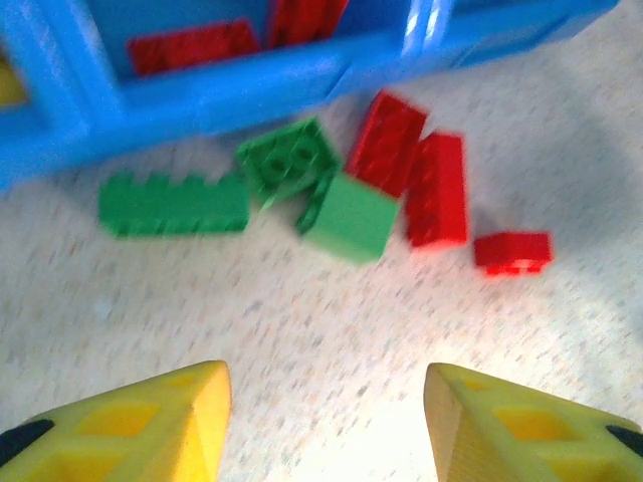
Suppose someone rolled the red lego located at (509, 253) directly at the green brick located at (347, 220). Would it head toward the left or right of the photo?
left
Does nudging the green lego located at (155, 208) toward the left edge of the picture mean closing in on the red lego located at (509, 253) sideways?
no
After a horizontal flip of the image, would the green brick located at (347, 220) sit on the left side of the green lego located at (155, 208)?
yes
